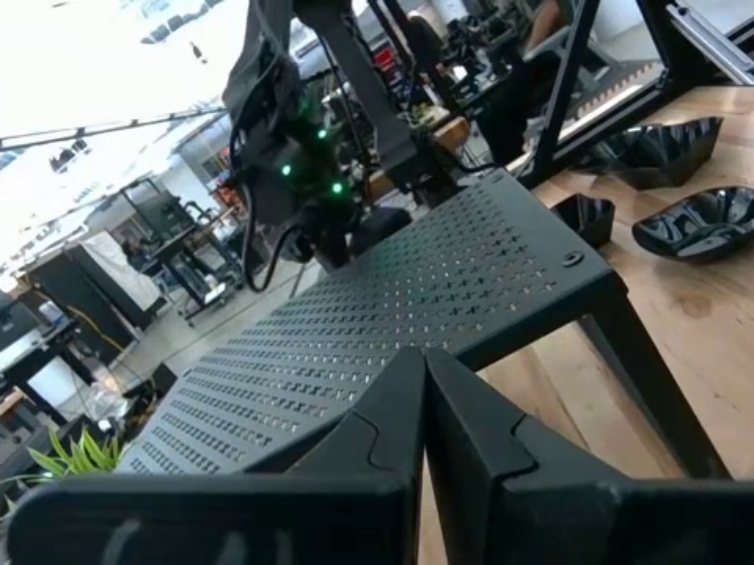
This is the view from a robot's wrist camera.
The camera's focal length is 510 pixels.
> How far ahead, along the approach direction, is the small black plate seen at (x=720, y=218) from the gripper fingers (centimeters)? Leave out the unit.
27
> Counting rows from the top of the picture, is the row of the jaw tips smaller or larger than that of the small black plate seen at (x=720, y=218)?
larger
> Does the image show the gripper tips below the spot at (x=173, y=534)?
no
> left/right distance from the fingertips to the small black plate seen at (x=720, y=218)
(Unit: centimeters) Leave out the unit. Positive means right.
24
